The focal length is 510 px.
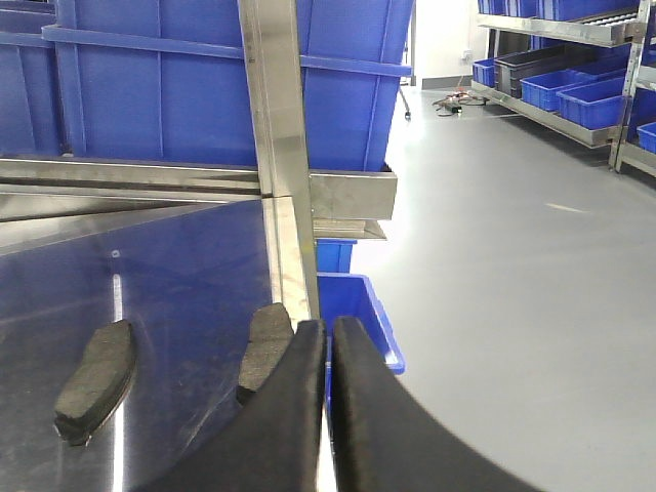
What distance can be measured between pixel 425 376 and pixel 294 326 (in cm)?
120.7

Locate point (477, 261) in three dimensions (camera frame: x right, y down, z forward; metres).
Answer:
(0.618, 0.127, 2.082)

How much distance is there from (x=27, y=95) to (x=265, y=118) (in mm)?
351

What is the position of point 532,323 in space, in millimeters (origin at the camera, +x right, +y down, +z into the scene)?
(689, 310, 1704)

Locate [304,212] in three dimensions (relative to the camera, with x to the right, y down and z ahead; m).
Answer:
(-0.029, -0.024, 0.669)

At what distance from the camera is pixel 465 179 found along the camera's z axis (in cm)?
290.1

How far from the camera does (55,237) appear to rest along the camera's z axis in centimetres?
57.4

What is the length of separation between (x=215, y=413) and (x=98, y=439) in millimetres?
70

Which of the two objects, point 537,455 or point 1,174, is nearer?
point 1,174

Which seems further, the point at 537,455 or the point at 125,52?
the point at 537,455

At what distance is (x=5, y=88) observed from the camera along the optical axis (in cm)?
69.2

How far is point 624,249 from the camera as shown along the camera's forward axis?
2110mm

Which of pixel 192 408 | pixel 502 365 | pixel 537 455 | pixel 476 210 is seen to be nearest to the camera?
pixel 192 408

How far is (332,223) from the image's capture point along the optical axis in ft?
2.50

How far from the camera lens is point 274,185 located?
2.151ft

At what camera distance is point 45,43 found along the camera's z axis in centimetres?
66.0

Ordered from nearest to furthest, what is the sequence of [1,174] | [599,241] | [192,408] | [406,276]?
[192,408]
[1,174]
[406,276]
[599,241]

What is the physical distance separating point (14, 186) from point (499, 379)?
4.337 feet

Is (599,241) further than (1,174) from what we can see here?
Yes

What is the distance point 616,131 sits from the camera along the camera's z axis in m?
2.87

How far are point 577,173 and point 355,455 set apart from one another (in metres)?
3.18

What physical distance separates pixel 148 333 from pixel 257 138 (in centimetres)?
30.5

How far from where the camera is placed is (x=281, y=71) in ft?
1.94
